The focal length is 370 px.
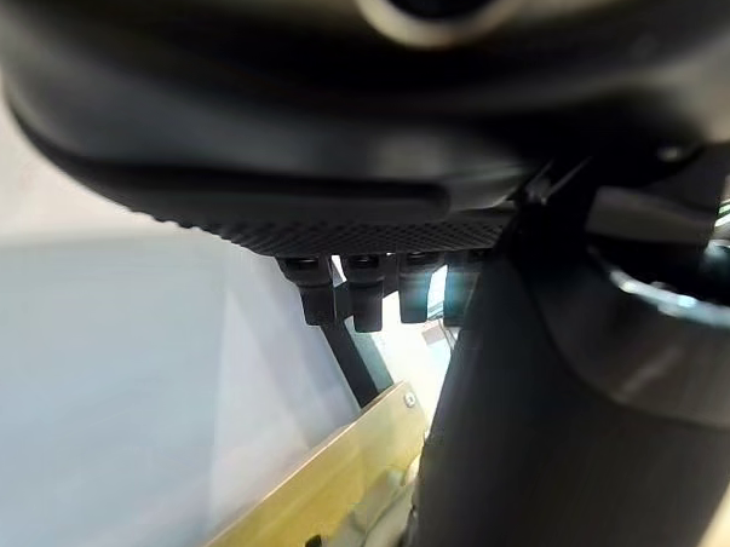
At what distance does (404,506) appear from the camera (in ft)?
0.44

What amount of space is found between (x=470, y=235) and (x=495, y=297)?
0.072 feet

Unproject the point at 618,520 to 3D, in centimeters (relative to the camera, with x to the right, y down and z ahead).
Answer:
(3.9, 3.8, 5.4)

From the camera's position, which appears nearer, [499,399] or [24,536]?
[499,399]

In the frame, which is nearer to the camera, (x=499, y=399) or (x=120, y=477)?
(x=499, y=399)

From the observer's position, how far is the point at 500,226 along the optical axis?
0.07 metres

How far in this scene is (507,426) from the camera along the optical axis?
2.30 inches

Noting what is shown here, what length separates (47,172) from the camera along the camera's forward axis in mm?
185

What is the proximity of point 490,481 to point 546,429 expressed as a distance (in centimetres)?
1.6

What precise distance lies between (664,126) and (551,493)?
5.6cm

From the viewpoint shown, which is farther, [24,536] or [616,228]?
[24,536]

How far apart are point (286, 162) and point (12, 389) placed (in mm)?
173

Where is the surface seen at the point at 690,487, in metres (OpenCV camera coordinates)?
(0.048, 0.032, 0.050)

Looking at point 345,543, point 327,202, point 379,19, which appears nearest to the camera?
point 379,19

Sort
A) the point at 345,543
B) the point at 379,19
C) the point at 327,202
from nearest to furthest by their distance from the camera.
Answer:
the point at 379,19 → the point at 327,202 → the point at 345,543

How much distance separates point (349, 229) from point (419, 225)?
0.047 feet

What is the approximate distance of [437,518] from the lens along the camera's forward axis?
7.3cm

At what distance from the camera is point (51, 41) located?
0.05 m

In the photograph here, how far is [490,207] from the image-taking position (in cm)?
6.6

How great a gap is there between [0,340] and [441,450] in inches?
7.24

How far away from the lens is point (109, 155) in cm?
5.9

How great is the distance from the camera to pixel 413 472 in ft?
0.63

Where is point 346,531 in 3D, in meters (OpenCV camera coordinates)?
(-0.007, 0.103, 0.143)
